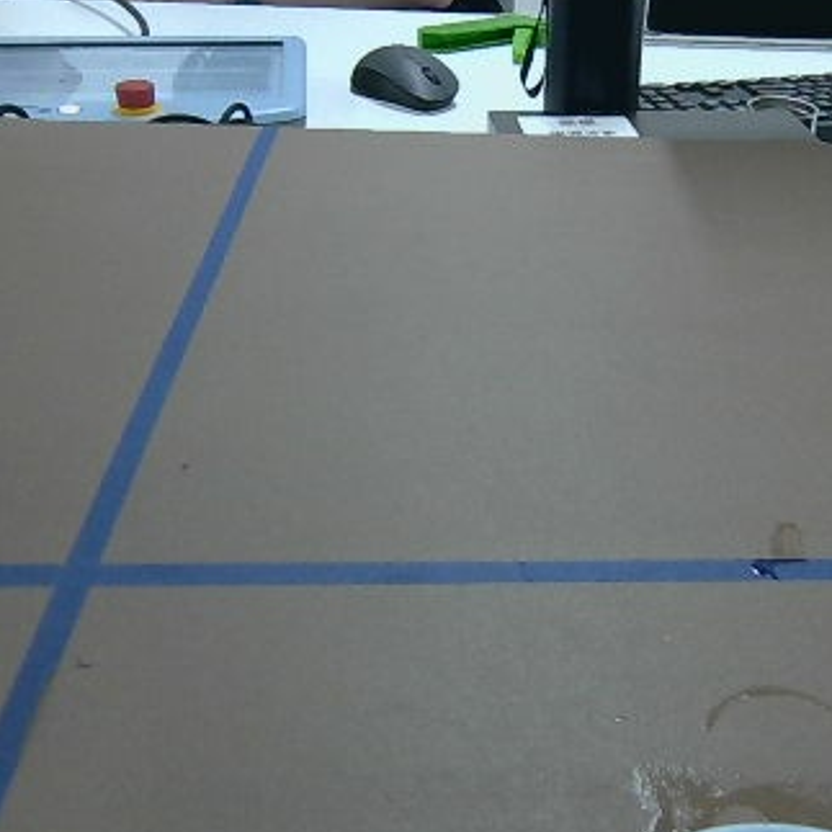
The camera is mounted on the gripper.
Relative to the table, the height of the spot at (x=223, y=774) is 0 cm.
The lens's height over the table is 24 cm.
